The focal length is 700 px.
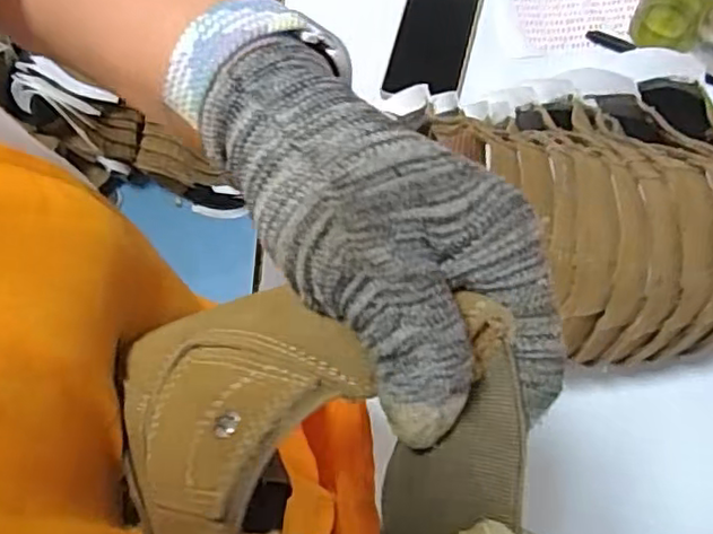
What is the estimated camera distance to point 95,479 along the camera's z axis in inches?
9.16

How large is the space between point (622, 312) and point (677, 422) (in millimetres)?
246

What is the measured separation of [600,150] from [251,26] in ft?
1.102

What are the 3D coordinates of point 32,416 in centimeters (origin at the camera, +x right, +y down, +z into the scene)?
(-9.7, 4.4, 21.0)

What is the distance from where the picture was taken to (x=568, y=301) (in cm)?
48.3

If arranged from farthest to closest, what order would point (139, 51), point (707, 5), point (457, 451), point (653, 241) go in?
point (707, 5) → point (653, 241) → point (139, 51) → point (457, 451)

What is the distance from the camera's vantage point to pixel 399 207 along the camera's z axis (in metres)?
0.182

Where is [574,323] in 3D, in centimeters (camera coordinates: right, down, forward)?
(15.3, 4.0, 49.9)

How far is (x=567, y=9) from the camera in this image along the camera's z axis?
75.3 cm

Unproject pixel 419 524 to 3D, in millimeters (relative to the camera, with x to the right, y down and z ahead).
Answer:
(17, 70, 194)

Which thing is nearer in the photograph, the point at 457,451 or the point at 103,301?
the point at 457,451

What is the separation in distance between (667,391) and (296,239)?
1.975 feet

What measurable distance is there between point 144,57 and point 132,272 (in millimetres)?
80

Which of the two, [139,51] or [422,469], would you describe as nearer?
[422,469]

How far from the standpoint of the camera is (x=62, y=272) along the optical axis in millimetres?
230

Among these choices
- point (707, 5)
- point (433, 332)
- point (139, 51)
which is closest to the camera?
point (433, 332)

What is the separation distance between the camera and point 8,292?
0.209m

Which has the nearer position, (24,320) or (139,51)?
(24,320)

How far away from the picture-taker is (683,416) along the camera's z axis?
0.671 m

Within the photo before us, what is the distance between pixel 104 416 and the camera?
0.791 ft

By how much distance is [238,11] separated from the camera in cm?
22.6

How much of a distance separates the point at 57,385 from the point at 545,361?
15.0cm

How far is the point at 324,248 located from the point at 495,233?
0.047 metres
